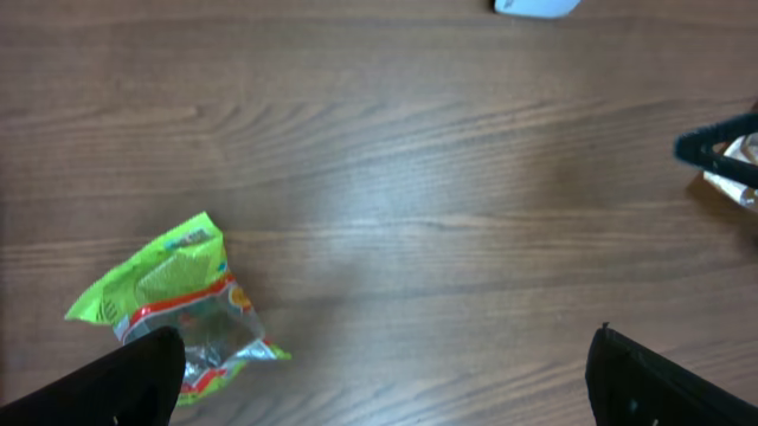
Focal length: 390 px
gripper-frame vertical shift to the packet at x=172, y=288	Down: 11.9 centimeters.
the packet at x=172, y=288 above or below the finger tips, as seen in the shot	Above.
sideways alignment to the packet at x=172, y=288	Left: 17.0 centimeters.
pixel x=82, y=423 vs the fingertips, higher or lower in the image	Lower.
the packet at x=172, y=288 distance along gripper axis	18.2 centimeters.
